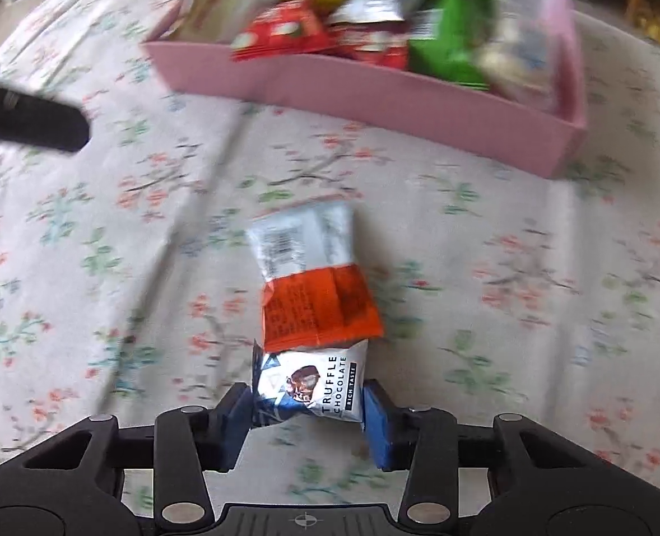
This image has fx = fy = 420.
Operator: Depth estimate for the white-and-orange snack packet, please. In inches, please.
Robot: about 6.6 inches
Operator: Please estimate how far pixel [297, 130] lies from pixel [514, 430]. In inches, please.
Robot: about 7.5 inches
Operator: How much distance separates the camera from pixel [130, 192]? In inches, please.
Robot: about 8.4 inches
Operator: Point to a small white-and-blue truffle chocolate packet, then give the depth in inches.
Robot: [309, 385], 5.2 inches
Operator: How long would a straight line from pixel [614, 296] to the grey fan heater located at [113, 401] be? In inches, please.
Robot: grey fan heater not found
